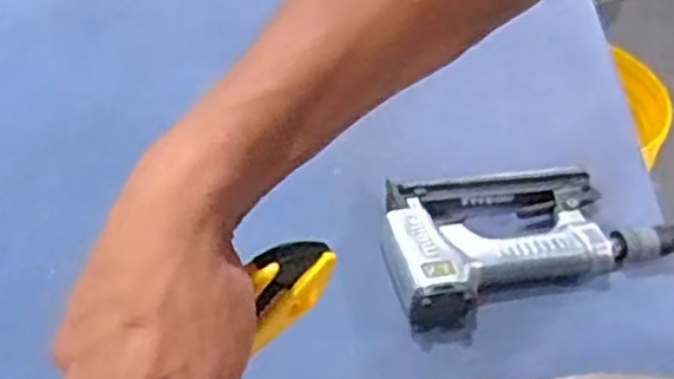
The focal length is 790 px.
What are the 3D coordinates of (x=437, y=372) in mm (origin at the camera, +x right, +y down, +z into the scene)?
(69, 133, 629)

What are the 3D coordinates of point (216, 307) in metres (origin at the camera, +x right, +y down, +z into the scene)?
(-0.044, 0.042, 0.287)

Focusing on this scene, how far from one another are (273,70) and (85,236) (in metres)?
0.458

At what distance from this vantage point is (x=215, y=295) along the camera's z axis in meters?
0.287

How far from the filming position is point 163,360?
283mm

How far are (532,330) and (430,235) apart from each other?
10.4 centimetres

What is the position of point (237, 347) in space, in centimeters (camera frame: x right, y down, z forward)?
(-3.8, 5.7, 29.3)

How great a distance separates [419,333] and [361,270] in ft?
0.220

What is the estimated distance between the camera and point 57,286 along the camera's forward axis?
650 millimetres

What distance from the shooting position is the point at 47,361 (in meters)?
0.606

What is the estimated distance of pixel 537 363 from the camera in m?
0.658

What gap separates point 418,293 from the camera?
0.617 m

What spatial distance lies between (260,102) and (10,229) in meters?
0.481

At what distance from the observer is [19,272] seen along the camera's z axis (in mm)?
654

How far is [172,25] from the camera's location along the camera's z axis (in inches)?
35.62

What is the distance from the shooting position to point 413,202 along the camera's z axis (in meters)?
0.688

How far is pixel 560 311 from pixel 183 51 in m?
0.473
